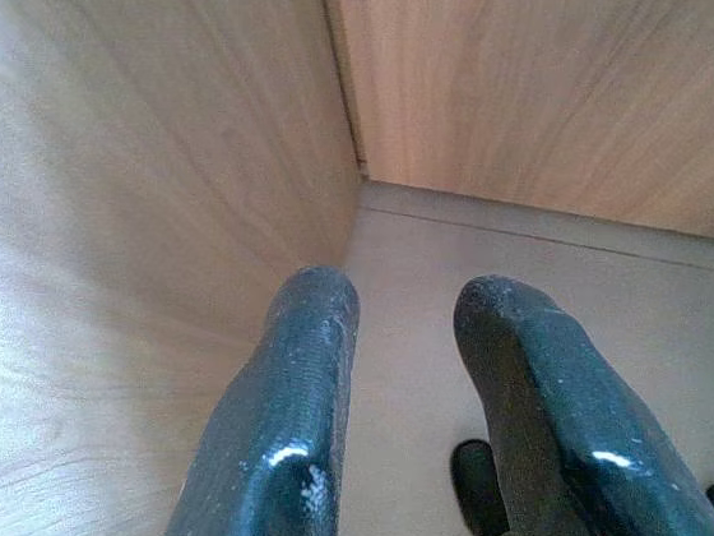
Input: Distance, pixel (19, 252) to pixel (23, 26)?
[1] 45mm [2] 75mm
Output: 2
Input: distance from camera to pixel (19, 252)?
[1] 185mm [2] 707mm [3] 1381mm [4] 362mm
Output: 1
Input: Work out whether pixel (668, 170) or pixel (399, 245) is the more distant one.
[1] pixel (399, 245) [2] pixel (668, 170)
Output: 1
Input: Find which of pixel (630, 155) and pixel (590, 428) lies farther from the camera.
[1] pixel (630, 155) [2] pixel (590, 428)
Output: 1
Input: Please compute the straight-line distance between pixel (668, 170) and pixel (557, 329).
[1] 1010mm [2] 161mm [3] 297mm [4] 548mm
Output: 4
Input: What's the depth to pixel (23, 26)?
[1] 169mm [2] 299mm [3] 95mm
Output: 1
